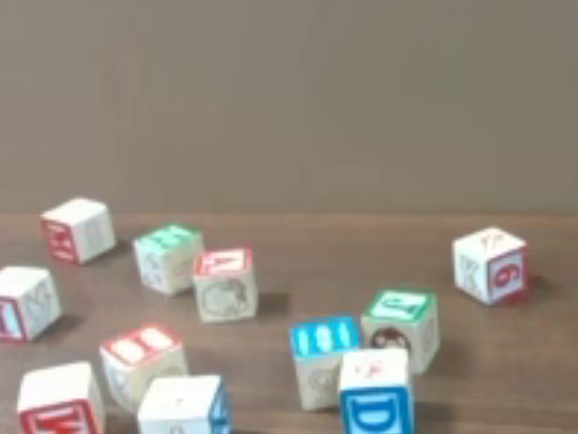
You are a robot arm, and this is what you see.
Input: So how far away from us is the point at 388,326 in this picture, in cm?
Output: 45.3 centimeters
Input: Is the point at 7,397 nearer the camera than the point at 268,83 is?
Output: yes
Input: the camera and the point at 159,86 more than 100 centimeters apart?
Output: no
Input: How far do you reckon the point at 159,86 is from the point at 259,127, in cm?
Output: 7.2 centimeters
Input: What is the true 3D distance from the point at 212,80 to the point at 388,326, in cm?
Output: 26.4 centimeters
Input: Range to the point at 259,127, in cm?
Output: 65.8 centimeters
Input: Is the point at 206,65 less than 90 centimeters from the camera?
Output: yes
